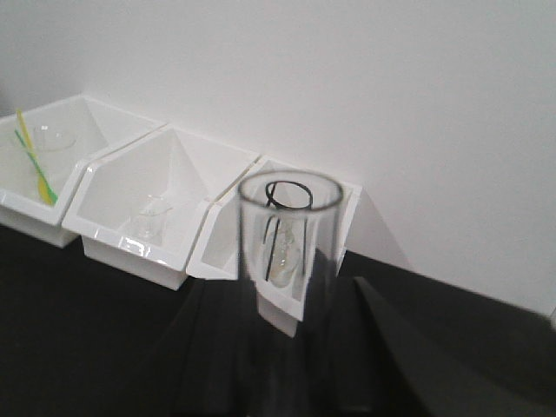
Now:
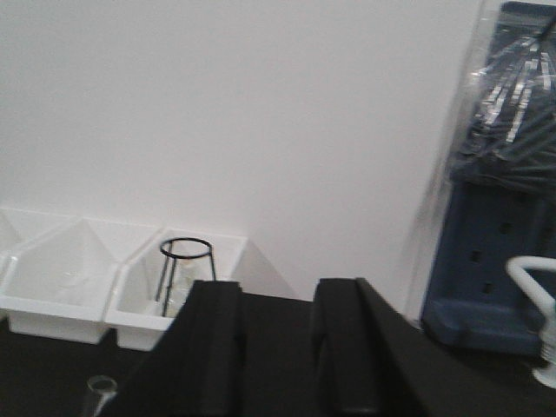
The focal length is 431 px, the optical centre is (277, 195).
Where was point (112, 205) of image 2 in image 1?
[206, 119]
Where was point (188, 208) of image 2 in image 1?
[295, 139]
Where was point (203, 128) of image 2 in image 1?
[336, 35]
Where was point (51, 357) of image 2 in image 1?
[123, 298]
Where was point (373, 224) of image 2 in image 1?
[541, 203]
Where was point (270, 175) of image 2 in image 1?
[413, 113]
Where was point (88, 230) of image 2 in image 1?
[176, 145]
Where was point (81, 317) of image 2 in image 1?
[160, 261]
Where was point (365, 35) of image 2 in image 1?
out of view
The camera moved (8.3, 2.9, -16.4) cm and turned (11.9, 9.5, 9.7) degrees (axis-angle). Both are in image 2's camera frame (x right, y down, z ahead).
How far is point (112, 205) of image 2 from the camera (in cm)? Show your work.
Match in image 1: (206, 119)
Lens distortion: small
With the camera's turn undone = (206, 119) rotated by (-11.9, -9.5, -9.7) degrees = (127, 227)
Parallax in y = 227 - 205 = 22 px
Pixels from centre = 227 - 195 = 32 px
Depth = (focal length × move down - pixels from centre × move ahead) / parallax = (431 × 2.9 - 32 × (-16.4)) / 22 = (1249.9 - (-524.8)) / 22 = 1774.7 / 22 = 80.7 cm
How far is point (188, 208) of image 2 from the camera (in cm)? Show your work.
Match in image 1: (295, 139)
Lens distortion: small
With the camera's turn undone = (295, 139) rotated by (-11.9, -9.5, -9.7) degrees = (221, 232)
Parallax in x = 221 - 188 = 33 px
Pixels from centre = 221 - 277 = -56 px
Depth = (focal length × move right - pixels from centre × move ahead) / parallax = (431 × 8.3 - (-56) × (-16.4)) / 33 = (3577.3 - 918.4) / 33 = 2658.9 / 33 = 80.6 cm
